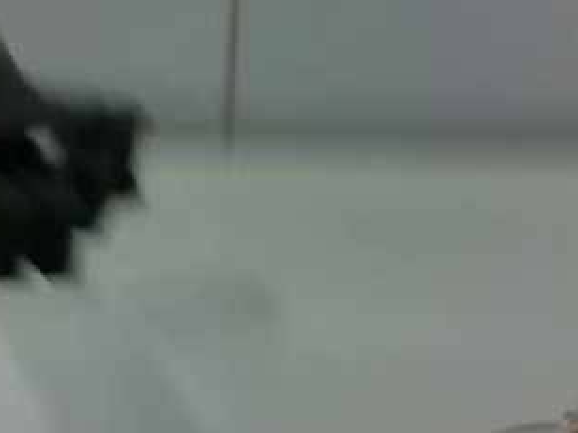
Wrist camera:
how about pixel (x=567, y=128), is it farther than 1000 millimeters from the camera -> No
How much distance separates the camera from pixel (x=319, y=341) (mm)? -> 654 millimeters
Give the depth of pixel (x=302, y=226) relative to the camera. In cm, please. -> 75.6 centimeters
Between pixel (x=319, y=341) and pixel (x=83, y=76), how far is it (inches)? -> 9.4 inches
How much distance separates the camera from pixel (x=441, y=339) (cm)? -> 66.4 centimeters
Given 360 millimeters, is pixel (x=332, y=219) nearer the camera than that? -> No
